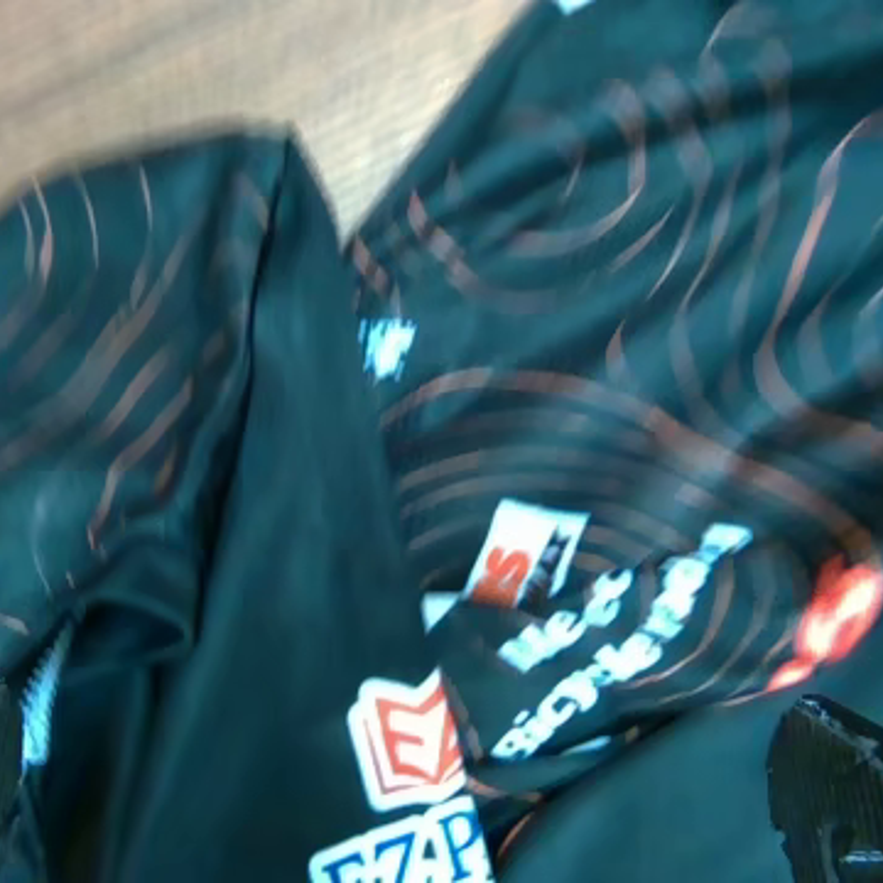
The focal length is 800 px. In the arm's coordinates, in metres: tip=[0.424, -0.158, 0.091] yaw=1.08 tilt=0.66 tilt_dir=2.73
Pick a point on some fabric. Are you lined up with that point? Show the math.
Fabric: pixel (746, 305)
Spot straight below the gripper: (418, 675)
Error right in the image ≈ 0.073 m
Error up in the image ≈ 0.081 m
Image right, in the arm's axes = (cos(yaw), sin(yaw)) = (cos(1.08), sin(1.08)) = (0.471, 0.882)
Image up, in the arm's axes = (-sin(yaw), cos(yaw)) = (-0.882, 0.471)
Move = error right × image right + error up × image up = 0.073 × (0.471, 0.882) + 0.081 × (-0.882, 0.471) = (-0.037, 0.103) m
New position = tip + move = (0.424, -0.158) + (-0.037, 0.103) = (0.387, -0.055) m
Length of the move = √((-0.037)² + 0.103²) = 0.109 m
Lined up (within 0.02 m)? 0.109 ≥ 0.02, so no
